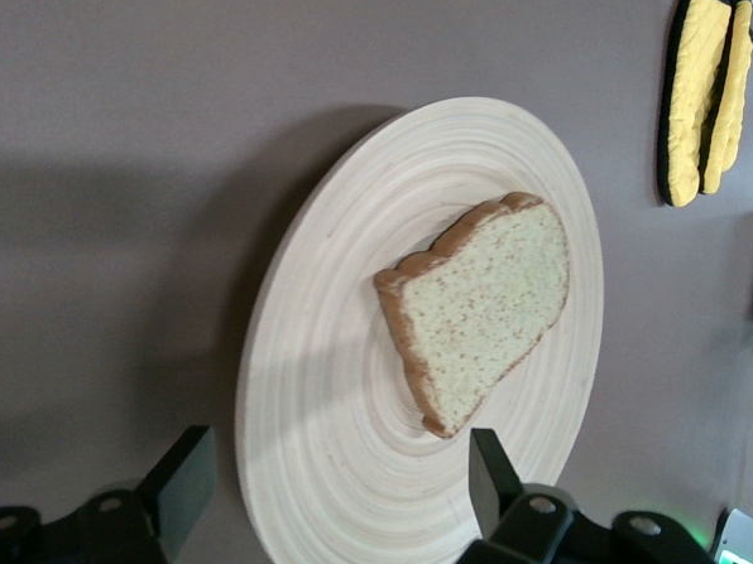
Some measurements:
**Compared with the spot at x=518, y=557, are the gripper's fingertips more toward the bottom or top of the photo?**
top

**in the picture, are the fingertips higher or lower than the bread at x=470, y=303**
lower

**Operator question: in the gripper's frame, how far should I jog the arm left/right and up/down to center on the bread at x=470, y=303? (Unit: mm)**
69 millimetres to the right / 35 millimetres up

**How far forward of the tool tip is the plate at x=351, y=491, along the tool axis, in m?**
about 0.096 metres

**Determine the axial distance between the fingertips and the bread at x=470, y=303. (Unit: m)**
about 0.132 metres

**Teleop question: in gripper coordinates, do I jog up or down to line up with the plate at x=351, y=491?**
down

